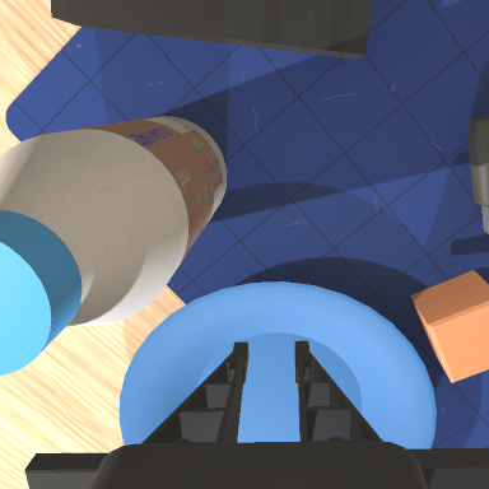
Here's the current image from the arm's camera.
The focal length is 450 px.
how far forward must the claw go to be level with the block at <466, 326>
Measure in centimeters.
approximately 3.3 cm

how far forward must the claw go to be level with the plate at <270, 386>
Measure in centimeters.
approximately 6.4 cm

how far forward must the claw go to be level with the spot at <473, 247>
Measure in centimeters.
approximately 6.8 cm

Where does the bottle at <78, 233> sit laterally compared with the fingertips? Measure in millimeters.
left 40 mm

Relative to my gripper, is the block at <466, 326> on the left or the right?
right

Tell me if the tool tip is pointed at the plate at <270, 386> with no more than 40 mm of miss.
no

